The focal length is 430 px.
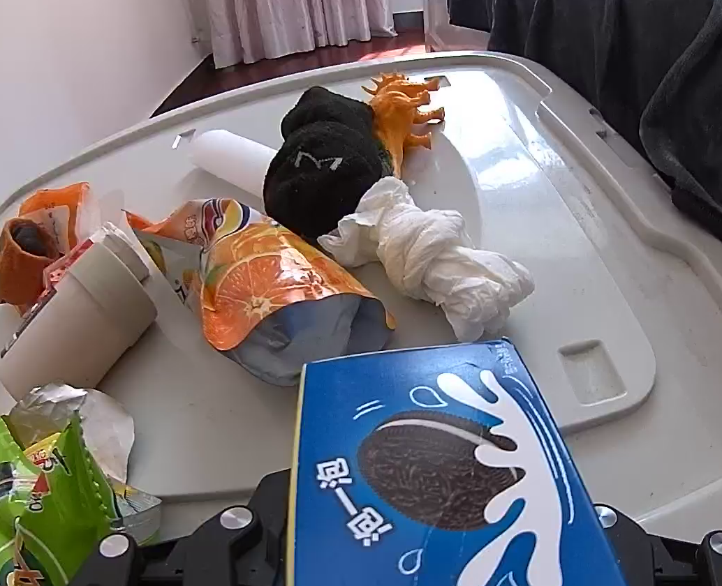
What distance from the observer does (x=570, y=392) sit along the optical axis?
13.2 cm

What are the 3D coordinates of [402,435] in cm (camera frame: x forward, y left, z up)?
(7.8, -0.8, -2.7)

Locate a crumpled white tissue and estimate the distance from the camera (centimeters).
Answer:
(445, 261), 14.6 centimeters

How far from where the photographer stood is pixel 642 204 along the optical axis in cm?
18.5

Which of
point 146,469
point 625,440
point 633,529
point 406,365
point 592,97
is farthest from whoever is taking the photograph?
point 592,97

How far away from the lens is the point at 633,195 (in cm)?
19.0

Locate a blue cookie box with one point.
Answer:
[437, 511]

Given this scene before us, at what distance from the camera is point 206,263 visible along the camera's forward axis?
6.05 inches

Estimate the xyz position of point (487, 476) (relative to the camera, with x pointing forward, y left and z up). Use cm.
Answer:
(6.8, -2.2, -3.2)

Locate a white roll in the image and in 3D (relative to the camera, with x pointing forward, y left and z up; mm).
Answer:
(227,155), at (275, 93, 94)

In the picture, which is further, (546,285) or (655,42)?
(655,42)

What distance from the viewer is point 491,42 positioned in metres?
0.443

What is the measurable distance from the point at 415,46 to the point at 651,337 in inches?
69.38

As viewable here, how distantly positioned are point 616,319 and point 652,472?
64 mm

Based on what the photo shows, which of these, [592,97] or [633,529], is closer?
[633,529]

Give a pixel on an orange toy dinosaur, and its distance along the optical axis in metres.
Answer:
(403, 106), 0.233 metres

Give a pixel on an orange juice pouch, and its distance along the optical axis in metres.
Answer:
[263,282], 0.129 metres

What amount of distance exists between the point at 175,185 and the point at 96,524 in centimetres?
25.7

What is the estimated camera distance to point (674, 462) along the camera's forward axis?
0.350 feet

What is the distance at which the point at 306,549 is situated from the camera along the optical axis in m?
0.061

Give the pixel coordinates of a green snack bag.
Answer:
(33,505)

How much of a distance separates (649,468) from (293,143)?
0.200 m

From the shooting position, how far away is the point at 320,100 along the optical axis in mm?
214
